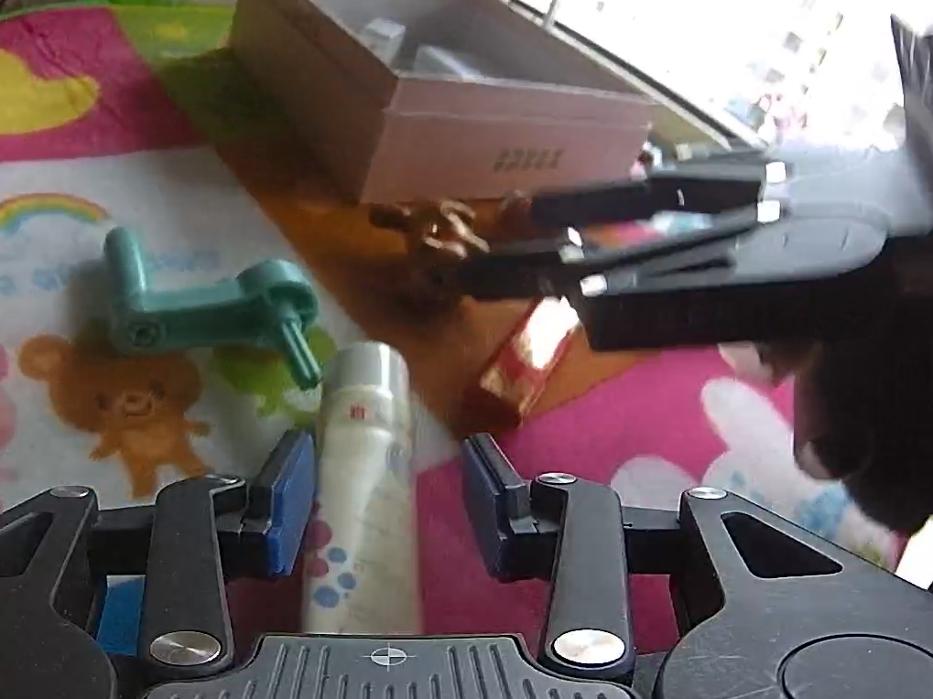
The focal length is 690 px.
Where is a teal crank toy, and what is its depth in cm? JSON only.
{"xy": [269, 305], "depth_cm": 21.2}
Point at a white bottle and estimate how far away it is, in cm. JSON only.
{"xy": [361, 574], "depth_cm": 11.0}
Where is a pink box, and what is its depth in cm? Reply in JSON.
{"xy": [548, 119], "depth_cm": 35.1}
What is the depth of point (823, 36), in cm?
195.1
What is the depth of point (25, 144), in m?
0.288
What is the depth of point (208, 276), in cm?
25.6
